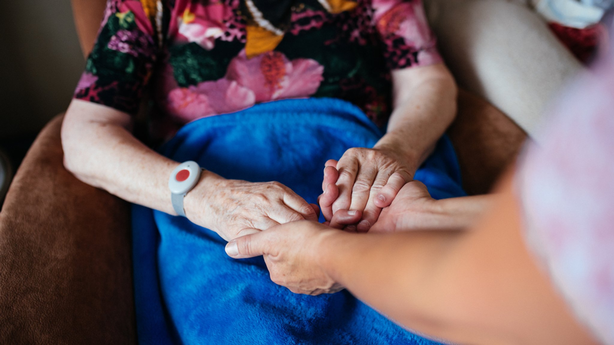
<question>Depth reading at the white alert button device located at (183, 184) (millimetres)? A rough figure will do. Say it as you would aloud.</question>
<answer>four hundred eighty-two millimetres</answer>
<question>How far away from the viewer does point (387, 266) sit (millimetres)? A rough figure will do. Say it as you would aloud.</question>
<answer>two hundred eighty-seven millimetres</answer>
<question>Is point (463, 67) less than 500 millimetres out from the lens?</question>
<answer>no</answer>
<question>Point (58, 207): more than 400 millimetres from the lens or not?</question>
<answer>yes</answer>
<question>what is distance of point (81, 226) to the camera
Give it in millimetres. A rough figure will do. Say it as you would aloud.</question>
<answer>four hundred eighty-nine millimetres</answer>
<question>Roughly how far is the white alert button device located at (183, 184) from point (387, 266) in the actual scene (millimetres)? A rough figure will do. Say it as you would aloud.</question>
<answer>two hundred seventy-seven millimetres</answer>
